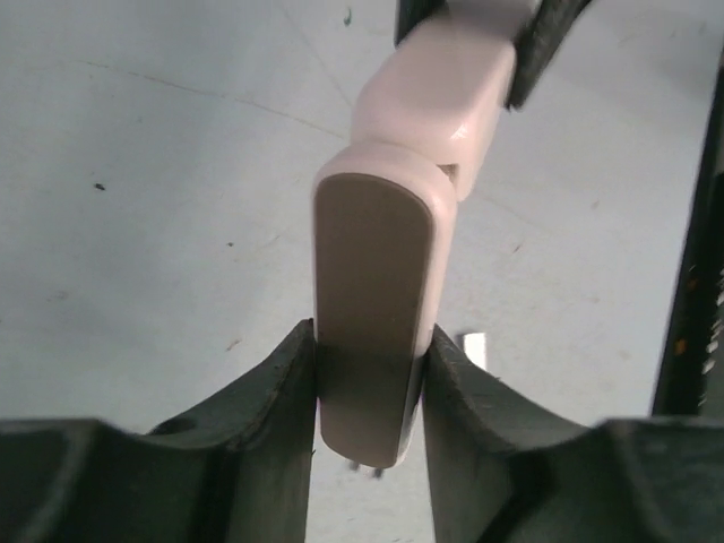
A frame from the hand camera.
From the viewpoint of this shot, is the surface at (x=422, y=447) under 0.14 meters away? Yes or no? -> No.
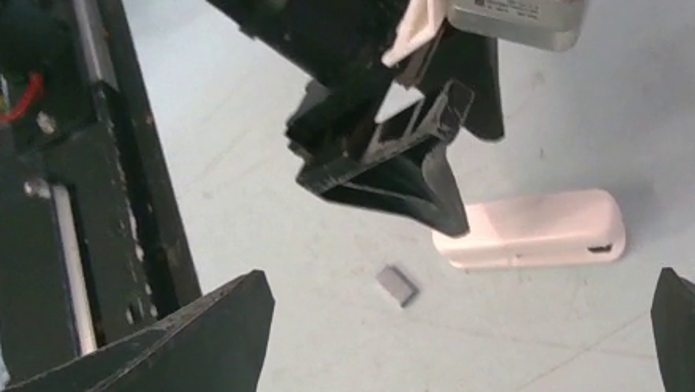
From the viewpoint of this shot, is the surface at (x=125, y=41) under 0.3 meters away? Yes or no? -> No.
